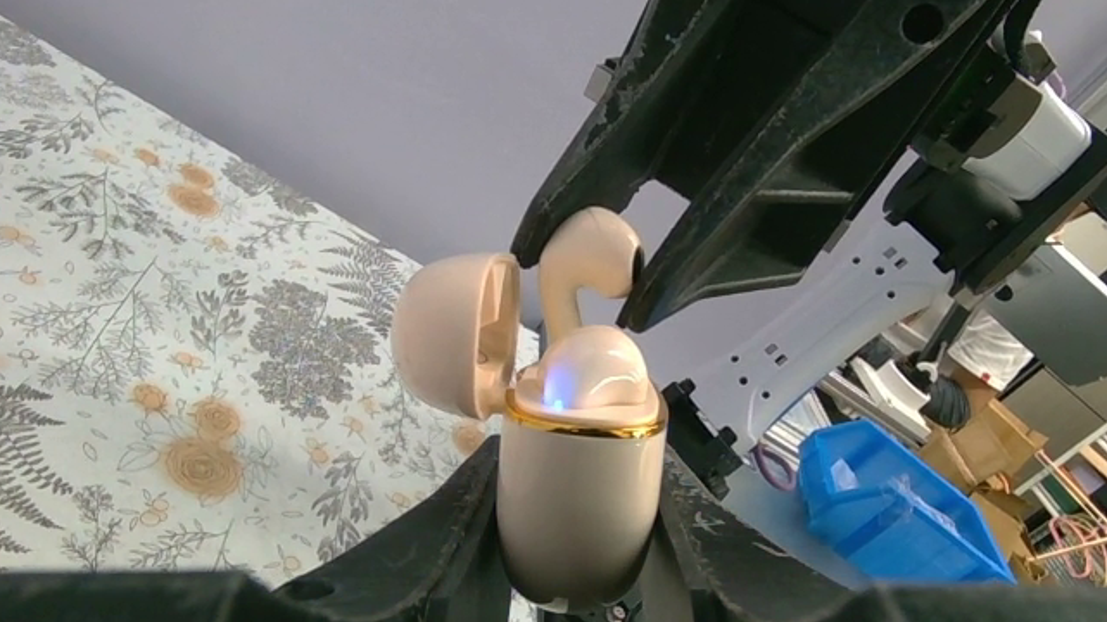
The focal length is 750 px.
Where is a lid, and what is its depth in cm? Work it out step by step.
Location: (456, 310)
Opposite edges: (455, 258), (455, 412)
Size in the image = 412 − 258 = 154 px
Real size ≈ 2.0 cm
Distance = focal length × real size ÷ size in the image = 750 × 2.0 ÷ 154 = 9.7 cm
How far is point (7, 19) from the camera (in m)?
0.626
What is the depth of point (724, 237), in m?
0.143
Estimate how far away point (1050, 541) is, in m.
3.835
